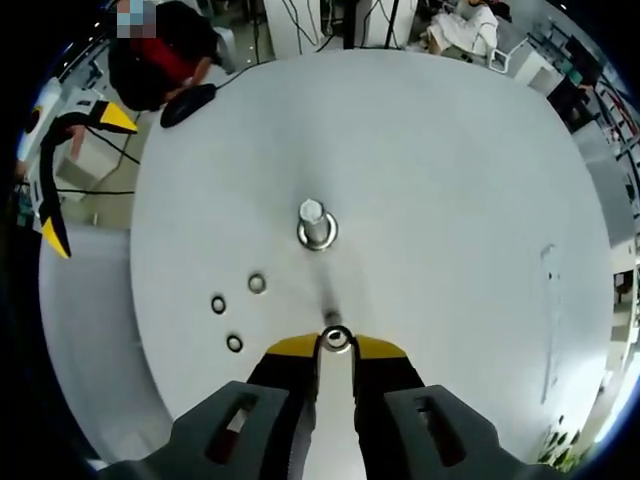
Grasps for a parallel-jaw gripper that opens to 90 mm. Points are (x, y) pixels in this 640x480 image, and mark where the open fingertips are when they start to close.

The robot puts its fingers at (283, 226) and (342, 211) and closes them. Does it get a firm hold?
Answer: Yes

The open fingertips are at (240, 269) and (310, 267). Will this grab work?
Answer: No

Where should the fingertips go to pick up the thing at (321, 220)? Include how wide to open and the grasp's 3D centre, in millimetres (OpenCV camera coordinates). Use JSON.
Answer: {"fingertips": [[289, 233], [340, 220]], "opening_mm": 40, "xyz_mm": [-10, -14, 160]}

